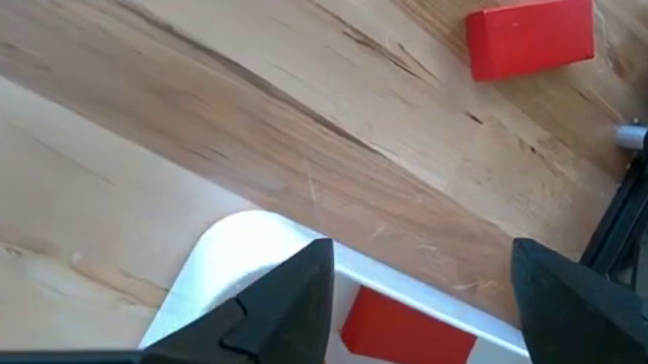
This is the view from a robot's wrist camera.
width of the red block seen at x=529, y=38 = 2.9 centimeters
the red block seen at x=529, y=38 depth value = 21.1 centimeters
